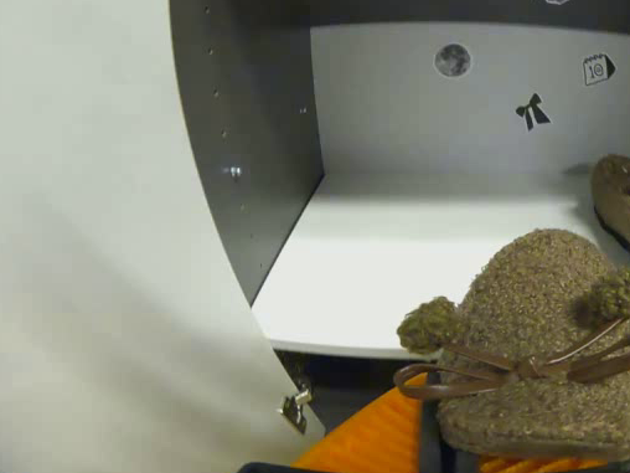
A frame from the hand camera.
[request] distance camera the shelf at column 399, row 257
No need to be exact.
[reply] 13 inches
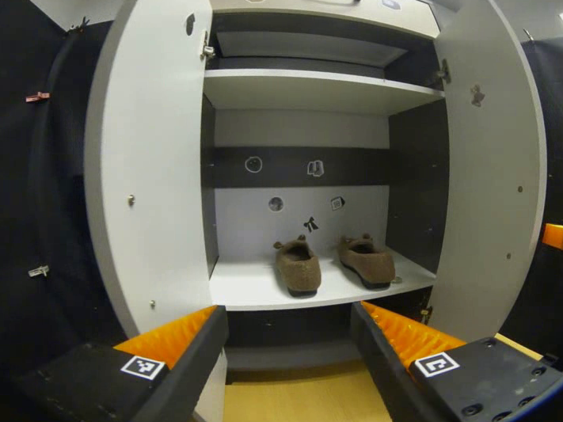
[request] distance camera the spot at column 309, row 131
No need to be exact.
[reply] 25 inches
